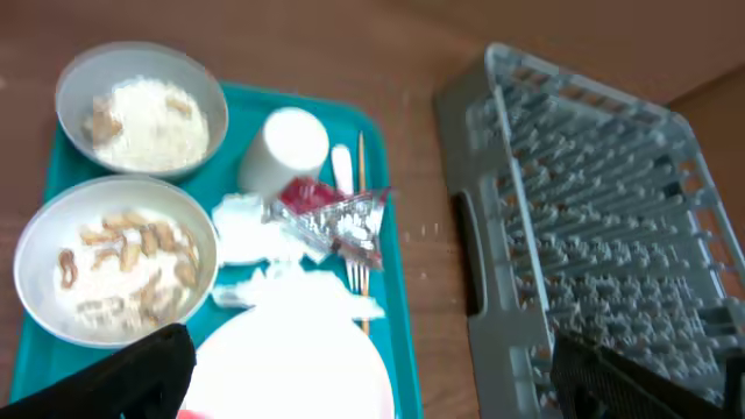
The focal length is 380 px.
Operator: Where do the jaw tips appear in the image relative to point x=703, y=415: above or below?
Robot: Above.
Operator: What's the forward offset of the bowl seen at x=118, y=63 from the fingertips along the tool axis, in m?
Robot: About 0.268m.
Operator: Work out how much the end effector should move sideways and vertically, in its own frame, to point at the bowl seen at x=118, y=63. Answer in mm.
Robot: Left 216mm; up 45mm.
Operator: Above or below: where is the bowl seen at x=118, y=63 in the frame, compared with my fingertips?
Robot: Above.
